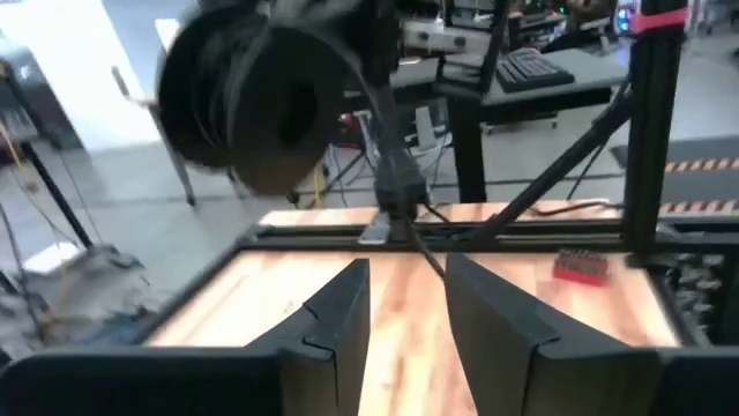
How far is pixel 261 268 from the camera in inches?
29.33

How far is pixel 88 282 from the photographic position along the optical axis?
249.3 cm

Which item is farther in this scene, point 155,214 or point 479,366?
point 155,214

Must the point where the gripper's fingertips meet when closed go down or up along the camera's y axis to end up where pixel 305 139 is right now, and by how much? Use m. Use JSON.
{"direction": "up", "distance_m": 0.047}

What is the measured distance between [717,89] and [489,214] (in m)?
4.08

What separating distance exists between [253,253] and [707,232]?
2.625ft

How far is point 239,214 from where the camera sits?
10.146 feet

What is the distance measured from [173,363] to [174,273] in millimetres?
2696

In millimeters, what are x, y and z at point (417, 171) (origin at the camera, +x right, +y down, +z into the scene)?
(79, -70, 656)

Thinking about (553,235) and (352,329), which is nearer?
(352,329)

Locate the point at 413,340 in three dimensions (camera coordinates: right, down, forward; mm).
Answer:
(56, 174, 505)

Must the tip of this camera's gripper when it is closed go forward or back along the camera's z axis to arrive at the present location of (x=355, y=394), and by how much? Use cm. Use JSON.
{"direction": "back", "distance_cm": 2.4}

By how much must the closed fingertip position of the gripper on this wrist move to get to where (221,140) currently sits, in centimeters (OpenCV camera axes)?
(-6.2, -4.3, 1.8)

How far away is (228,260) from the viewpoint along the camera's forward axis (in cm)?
79.1

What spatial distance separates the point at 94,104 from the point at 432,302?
6.16m

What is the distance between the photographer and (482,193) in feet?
3.54

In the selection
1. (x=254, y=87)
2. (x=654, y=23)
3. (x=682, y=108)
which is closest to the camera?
(x=254, y=87)

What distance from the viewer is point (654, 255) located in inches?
21.32

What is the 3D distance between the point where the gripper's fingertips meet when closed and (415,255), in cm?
57.7

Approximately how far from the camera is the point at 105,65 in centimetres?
493.2

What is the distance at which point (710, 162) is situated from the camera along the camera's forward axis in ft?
7.42

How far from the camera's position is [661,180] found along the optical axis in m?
0.51

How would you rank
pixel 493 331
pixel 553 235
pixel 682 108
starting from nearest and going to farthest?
pixel 493 331, pixel 553 235, pixel 682 108

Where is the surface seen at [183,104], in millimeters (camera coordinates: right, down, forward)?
(-64, -36, 126)

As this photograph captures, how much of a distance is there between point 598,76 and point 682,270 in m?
0.53

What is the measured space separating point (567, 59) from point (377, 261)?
88.6cm

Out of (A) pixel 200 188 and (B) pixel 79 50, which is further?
(B) pixel 79 50
